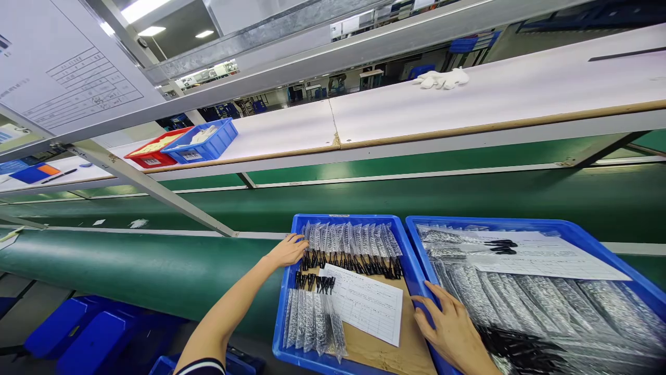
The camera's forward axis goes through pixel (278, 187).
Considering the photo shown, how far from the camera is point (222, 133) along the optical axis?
0.427 meters

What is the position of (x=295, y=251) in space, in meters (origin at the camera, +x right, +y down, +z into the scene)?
(0.054, 0.268, 0.511)

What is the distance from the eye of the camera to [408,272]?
1.553 feet

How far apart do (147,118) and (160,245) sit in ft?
3.427

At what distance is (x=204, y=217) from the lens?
695mm

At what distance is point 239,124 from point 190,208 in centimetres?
44.8

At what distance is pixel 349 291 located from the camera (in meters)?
0.491

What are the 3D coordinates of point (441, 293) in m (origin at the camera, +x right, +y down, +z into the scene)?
(0.372, 0.323, 0.370)

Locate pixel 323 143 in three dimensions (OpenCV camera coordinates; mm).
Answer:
(90, -113, 323)

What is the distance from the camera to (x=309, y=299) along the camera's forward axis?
465 mm

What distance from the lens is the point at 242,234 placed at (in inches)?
34.17

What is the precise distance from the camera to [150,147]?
49.1cm

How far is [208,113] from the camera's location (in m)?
6.435

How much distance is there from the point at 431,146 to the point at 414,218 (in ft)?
1.268

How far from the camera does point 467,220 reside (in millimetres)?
531
